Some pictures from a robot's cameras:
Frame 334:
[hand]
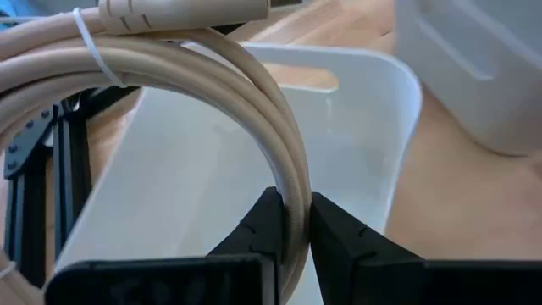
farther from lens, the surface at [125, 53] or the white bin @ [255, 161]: The white bin @ [255, 161].
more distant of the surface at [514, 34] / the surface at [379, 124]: The surface at [379, 124].
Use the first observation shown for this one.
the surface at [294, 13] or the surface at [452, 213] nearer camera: The surface at [452, 213].
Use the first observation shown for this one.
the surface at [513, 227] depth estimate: 151 mm.
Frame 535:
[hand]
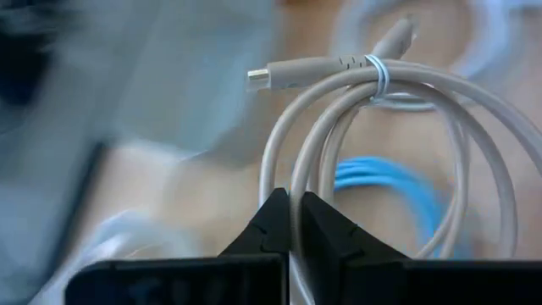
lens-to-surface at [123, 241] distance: 319 mm.
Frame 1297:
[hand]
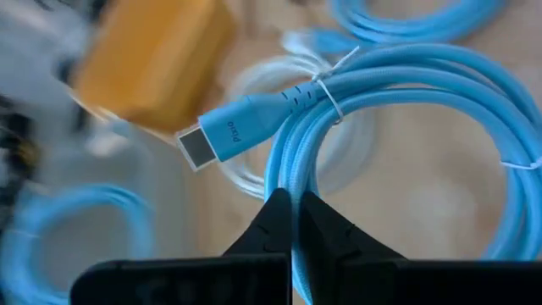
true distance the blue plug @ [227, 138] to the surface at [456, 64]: 101 mm.
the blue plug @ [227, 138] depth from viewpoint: 101 mm.
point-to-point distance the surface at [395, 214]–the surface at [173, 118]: 259 mm.
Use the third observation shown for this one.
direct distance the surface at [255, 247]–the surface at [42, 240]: 328 mm.
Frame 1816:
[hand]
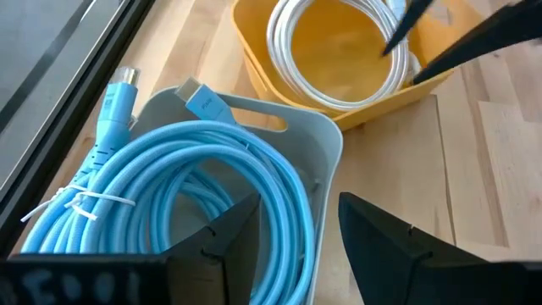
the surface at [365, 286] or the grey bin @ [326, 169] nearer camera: The surface at [365, 286].
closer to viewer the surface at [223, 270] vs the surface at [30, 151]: The surface at [223, 270].
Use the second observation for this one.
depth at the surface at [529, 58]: 230 mm.
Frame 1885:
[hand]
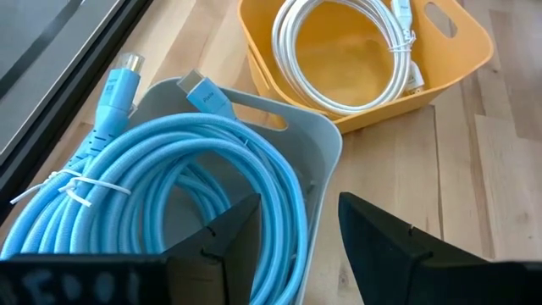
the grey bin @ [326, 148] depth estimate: 196 mm.
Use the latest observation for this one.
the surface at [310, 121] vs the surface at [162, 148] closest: The surface at [162, 148].
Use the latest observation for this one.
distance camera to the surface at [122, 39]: 330 mm.
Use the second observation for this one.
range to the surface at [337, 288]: 62 mm.
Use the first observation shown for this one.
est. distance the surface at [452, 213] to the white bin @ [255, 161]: 132 mm.
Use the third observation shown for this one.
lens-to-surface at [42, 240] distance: 281 mm.
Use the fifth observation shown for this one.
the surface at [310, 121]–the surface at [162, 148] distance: 100 mm.
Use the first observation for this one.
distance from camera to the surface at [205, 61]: 74 mm.
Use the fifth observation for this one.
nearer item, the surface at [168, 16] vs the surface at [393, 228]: The surface at [393, 228].
